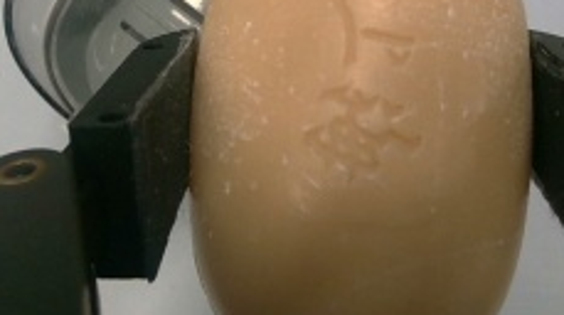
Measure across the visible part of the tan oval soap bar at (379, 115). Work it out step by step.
Real size ≈ 5.4 cm
Endpoints: (193, 115), (530, 115)
Size in the image = 530 - 193 = 337 px
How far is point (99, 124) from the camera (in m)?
0.07
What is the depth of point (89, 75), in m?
0.16
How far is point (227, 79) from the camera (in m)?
0.08
